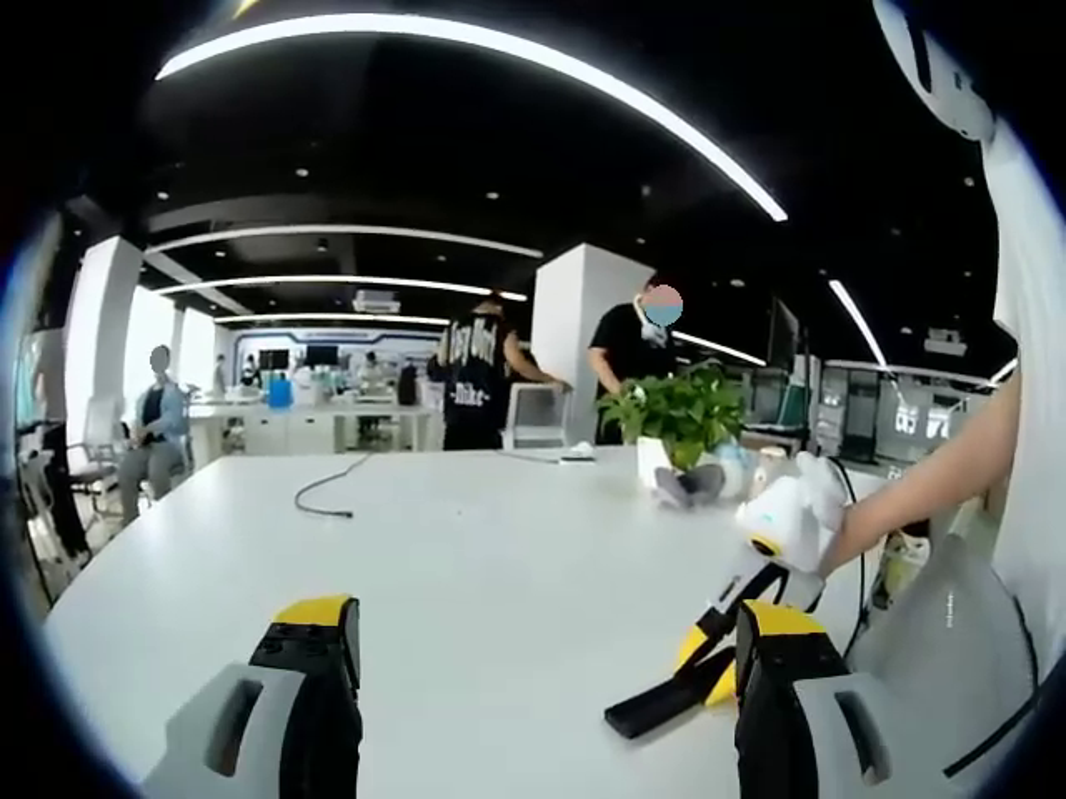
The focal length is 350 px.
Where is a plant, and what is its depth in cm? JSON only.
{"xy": [693, 411], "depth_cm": 73.2}
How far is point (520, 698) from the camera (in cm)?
21.5
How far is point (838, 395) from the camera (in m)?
5.07
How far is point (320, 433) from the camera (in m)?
2.20
